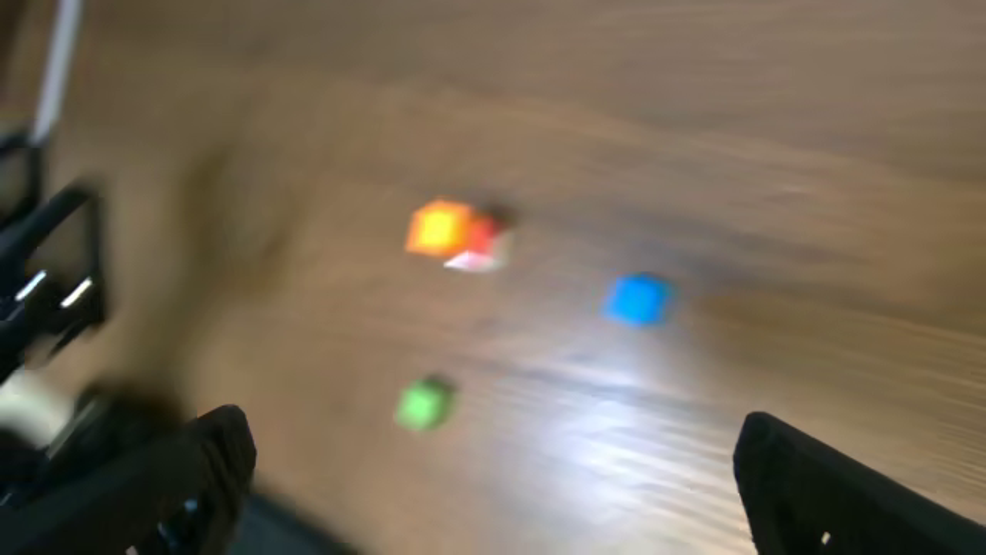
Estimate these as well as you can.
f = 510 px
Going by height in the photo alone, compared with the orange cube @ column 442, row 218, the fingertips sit lower.
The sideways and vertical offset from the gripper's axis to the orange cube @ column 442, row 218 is 3.5 centimetres left and 4.3 centimetres down.
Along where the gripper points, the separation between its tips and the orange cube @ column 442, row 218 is 23.0 centimetres.
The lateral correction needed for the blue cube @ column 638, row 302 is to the right.
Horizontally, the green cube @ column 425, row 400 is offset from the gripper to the left.
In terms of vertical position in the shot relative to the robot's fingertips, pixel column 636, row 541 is further down.
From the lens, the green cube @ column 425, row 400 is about 37.0 centimetres away.
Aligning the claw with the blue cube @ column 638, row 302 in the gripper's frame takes 8.7 centimetres right and 8.5 centimetres down.
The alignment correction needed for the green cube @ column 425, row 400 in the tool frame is 5.2 centimetres left and 17.7 centimetres down.
